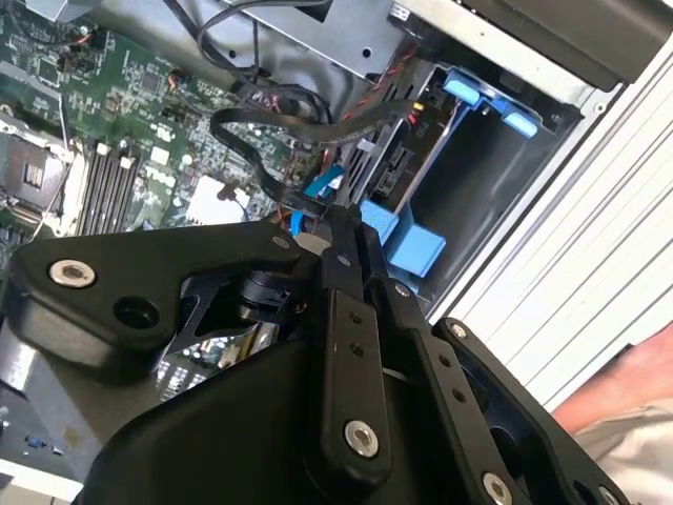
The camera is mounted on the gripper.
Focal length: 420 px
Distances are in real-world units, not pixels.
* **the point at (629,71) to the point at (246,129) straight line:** 257 millimetres
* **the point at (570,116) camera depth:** 186 millimetres
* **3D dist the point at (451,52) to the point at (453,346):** 139 millimetres
